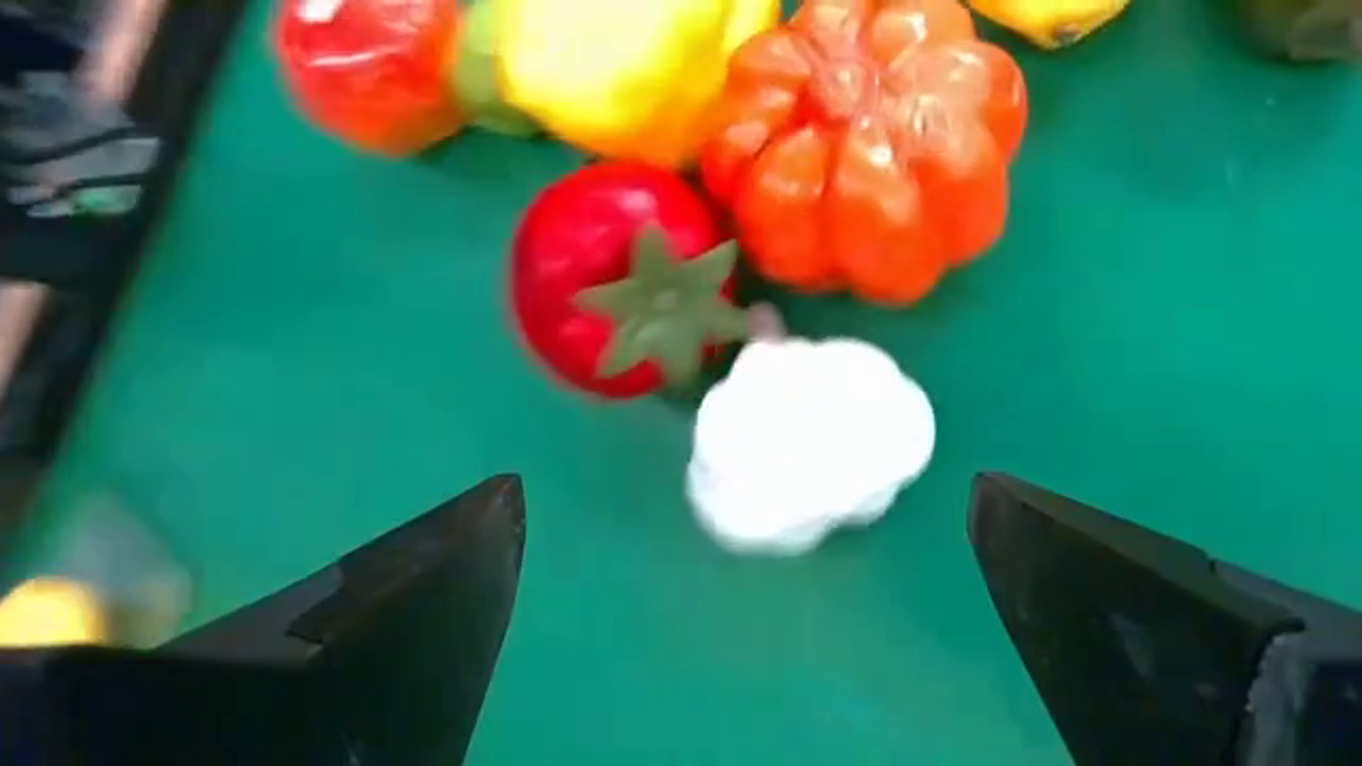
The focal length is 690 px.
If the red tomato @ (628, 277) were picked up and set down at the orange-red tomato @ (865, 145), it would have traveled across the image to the right.
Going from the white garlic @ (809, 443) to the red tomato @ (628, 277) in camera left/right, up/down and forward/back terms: 4.5 cm to the left, 4.2 cm up and 1.5 cm forward.
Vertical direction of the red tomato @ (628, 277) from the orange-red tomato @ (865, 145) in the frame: down
